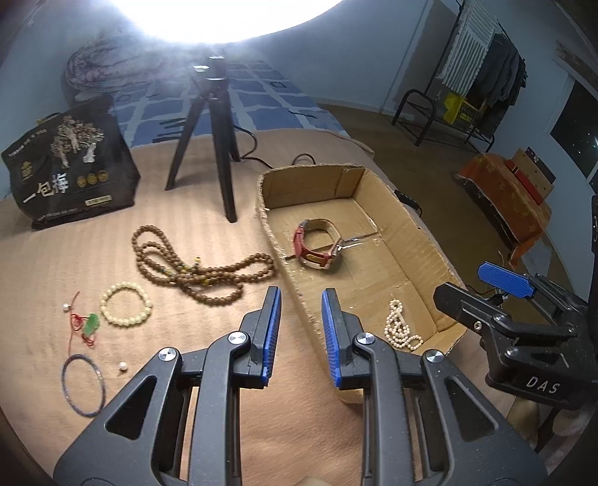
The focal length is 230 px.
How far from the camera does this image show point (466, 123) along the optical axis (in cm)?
153.0

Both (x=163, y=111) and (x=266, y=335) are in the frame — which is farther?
(x=163, y=111)

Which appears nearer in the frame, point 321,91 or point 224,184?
point 224,184

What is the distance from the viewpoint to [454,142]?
1.938 metres

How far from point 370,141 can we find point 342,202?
1.164 meters

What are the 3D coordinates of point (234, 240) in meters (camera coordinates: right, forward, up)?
(-0.079, 0.274, -0.006)

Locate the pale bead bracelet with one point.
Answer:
(126,303)

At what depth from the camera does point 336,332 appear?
84mm

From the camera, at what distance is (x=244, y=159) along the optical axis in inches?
14.77

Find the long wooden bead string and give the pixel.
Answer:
(202, 269)

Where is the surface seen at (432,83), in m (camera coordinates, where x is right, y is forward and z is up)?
(1.201, 1.484, 1.378)

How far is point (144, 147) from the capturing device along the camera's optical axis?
0.343m

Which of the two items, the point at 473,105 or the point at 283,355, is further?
the point at 473,105

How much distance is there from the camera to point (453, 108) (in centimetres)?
141.3

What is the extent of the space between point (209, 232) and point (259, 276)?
89 millimetres

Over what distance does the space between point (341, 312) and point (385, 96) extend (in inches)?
84.32

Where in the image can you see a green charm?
(88,323)

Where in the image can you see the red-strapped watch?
(317, 246)

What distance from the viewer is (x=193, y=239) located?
0.854 feet

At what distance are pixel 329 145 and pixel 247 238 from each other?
0.994 feet

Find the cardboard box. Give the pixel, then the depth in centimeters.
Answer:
(429, 246), 25.2 centimeters

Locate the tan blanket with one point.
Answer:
(93,243)

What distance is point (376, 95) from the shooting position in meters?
1.638
